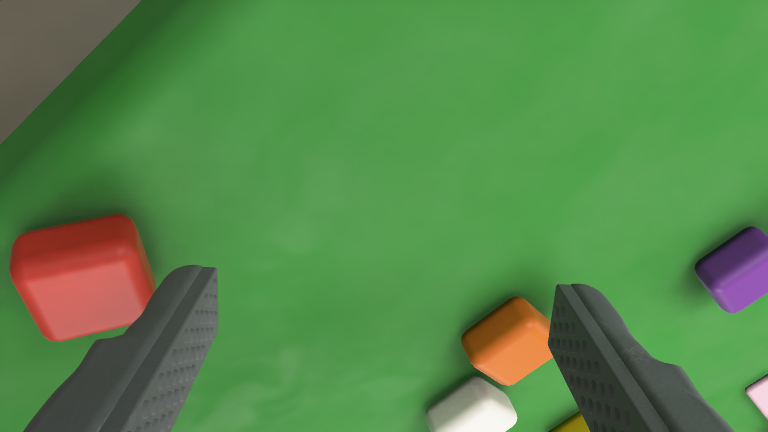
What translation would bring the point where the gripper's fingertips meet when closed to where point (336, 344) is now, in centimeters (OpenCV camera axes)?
(-1.8, 2.6, 9.1)

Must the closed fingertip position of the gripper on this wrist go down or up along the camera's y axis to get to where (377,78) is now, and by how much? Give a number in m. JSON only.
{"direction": "up", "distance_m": 0.060}

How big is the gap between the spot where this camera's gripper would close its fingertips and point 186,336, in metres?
0.05

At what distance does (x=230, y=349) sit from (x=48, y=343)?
0.06 meters

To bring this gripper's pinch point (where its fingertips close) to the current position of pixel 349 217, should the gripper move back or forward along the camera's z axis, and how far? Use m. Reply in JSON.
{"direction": "forward", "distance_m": 0.051}

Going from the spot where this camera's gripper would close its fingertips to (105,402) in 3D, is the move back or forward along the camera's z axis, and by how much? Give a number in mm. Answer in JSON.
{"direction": "back", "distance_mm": 61}

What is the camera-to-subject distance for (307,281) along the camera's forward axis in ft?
0.76

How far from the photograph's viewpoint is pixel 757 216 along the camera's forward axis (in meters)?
0.29

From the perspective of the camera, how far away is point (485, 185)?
22.7 centimetres

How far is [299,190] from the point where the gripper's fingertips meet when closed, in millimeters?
54

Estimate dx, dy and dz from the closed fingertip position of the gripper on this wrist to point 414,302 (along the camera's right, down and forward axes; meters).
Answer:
(0.011, 0.010, 0.089)

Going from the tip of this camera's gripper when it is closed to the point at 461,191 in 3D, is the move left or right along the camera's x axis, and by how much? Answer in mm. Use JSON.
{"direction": "right", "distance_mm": 25}

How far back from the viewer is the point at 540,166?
9.03 inches

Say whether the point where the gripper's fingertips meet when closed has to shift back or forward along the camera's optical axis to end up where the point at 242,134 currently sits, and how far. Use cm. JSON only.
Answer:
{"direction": "forward", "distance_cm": 1.9}

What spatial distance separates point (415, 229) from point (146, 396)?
131mm

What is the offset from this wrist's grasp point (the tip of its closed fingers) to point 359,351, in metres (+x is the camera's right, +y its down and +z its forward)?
(-0.010, 0.030, 0.099)

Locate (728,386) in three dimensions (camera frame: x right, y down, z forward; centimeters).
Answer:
(19.9, 9.8, 39.5)

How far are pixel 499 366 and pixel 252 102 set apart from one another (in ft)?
0.49

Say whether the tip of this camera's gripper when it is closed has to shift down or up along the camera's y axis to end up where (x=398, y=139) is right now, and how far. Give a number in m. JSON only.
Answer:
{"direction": "up", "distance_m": 0.045}

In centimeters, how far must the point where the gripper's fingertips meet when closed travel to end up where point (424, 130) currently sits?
6.2
